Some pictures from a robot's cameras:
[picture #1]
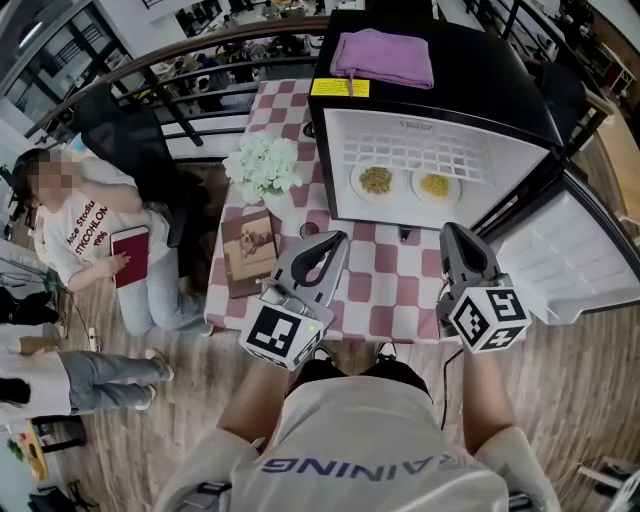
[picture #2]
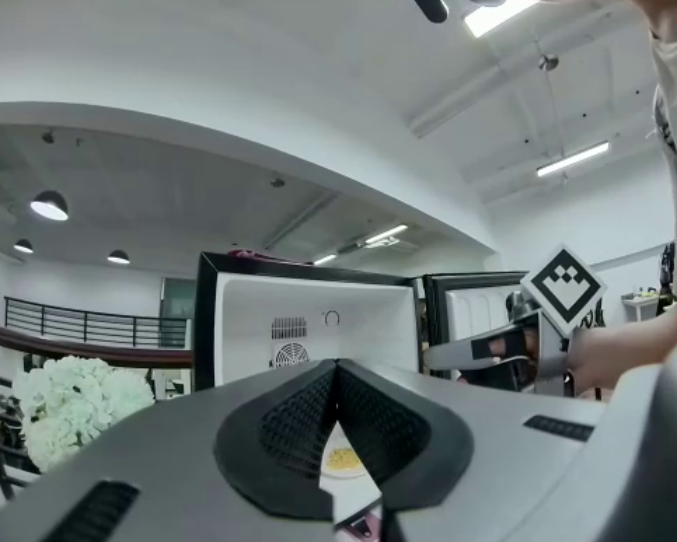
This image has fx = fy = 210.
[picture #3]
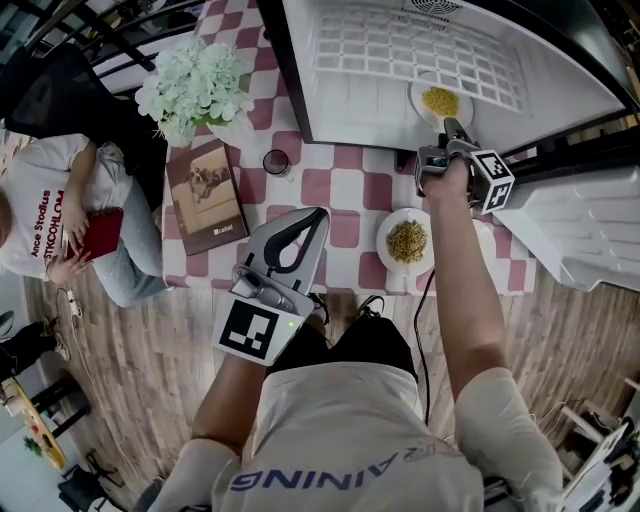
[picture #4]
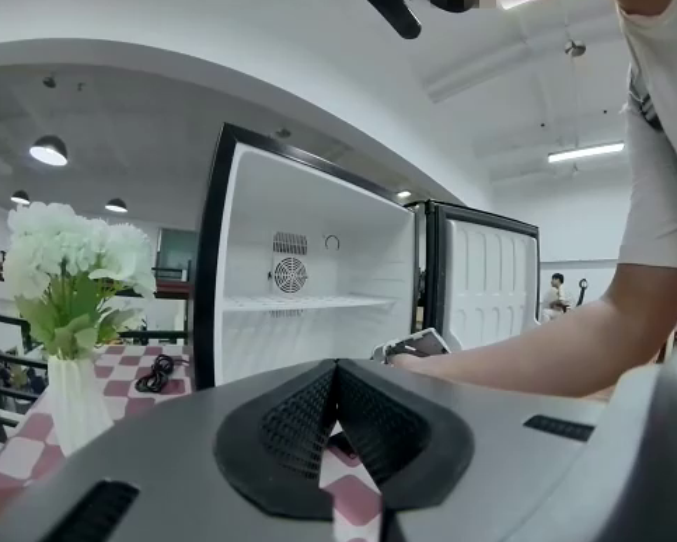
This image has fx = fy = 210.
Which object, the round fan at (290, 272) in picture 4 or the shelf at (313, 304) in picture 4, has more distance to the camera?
The round fan.

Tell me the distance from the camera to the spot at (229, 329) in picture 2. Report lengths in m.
~0.39 m.

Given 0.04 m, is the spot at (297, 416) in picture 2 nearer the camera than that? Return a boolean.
False

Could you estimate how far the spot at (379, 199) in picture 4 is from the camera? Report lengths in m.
~0.37 m.

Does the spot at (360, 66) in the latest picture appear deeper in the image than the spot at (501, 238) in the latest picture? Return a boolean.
True

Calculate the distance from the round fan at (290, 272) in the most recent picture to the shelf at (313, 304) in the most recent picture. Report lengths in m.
~0.16 m.

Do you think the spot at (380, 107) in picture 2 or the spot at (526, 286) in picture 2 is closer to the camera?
The spot at (526, 286) in picture 2.

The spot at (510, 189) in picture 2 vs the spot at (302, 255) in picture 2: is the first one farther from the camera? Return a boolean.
False

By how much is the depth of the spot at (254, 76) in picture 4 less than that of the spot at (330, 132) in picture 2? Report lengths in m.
0.65 m.

